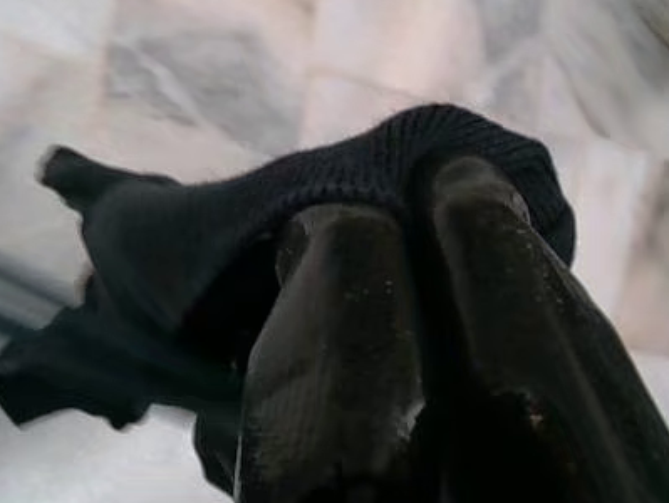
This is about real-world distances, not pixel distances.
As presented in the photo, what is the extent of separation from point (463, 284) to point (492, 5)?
97.2 cm

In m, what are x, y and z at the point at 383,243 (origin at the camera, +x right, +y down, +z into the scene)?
(0.005, -0.001, 0.071)

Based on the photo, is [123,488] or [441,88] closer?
[123,488]

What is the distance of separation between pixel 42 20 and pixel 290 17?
0.296m

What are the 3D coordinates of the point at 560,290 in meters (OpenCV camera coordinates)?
(0.022, 0.004, 0.065)

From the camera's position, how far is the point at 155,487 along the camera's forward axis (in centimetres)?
73.4

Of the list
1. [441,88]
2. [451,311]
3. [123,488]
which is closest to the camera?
[451,311]

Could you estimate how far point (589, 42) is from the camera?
0.994 m

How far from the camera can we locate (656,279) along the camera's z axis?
0.983 meters

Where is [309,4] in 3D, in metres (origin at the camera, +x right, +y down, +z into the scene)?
(-0.033, -0.324, 0.864)

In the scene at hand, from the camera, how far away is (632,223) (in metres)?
0.982

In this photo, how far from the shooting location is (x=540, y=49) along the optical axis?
96.4cm

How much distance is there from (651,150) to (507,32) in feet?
0.950

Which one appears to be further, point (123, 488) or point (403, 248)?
point (123, 488)

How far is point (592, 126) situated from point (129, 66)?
0.651 m

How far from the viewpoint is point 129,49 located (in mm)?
786

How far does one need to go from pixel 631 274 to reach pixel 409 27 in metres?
0.474

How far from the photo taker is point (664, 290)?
3.233ft

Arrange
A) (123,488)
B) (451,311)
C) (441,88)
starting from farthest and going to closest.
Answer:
1. (441,88)
2. (123,488)
3. (451,311)

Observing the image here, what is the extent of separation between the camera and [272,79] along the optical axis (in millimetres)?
838

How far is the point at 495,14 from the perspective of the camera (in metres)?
0.945

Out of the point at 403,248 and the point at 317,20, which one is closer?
the point at 403,248

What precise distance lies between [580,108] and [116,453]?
0.769 m
